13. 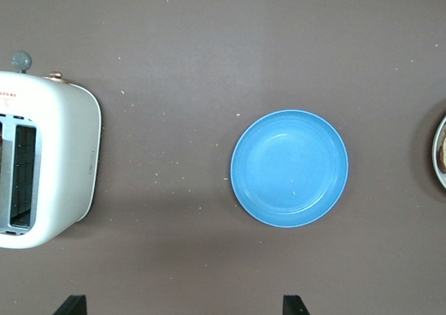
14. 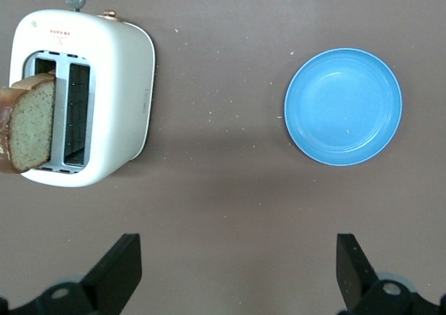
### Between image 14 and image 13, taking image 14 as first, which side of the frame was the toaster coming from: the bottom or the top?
The top

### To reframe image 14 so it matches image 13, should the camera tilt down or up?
Up

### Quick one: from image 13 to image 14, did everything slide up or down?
Up

